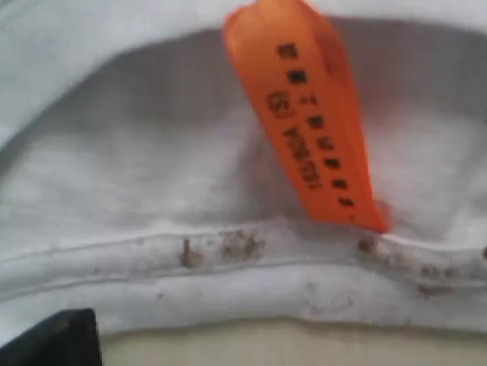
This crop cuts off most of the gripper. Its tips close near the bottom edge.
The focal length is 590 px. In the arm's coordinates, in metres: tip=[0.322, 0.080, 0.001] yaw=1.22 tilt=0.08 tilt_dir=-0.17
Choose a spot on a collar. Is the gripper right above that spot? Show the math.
Collar: at (310, 269)
Where the gripper would land: (337, 308)
Error right in the picture ~ -0.006 m
Error up in the picture ~ 0.012 m
Picture right, in the arm's axes = (cos(yaw), sin(yaw)) = (cos(1.22), sin(1.22)) = (0.344, 0.939)
Picture up, in the arm's axes = (-sin(yaw), cos(yaw)) = (-0.939, 0.344)
Move = error right * picture right + error up * picture up = -0.006 * (0.344, 0.939) + 0.012 * (-0.939, 0.344) = (-0.013, -0.002) m
New position = tip + move = (0.322, 0.080) + (-0.013, -0.002) = (0.309, 0.078) m
Distance to move = sqrt((-0.013)**2 + (-0.002)**2) = 0.013 m
Lined up (within 0.02 m)? 0.013 < 0.02, so yes
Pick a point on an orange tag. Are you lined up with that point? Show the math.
Orange tag: at (310, 114)
Where the gripper would land: (337, 308)
Error right in the picture ~ -0.007 m
Error up in the picture ~ 0.050 m
Picture right, in the arm's axes = (cos(yaw), sin(yaw)) = (cos(1.22), sin(1.22)) = (0.344, 0.939)
Picture up, in the arm's axes = (-sin(yaw), cos(yaw)) = (-0.939, 0.344)
Move = error right * picture right + error up * picture up = -0.007 * (0.344, 0.939) + 0.050 * (-0.939, 0.344) = (-0.049, 0.011) m
New position = tip + move = (0.322, 0.080) + (-0.049, 0.011) = (0.273, 0.091) m
Distance to move = sqrt((-0.049)**2 + 0.011**2) = 0.050 m
Lined up (within 0.02 m)? 0.050 >= 0.02, so no
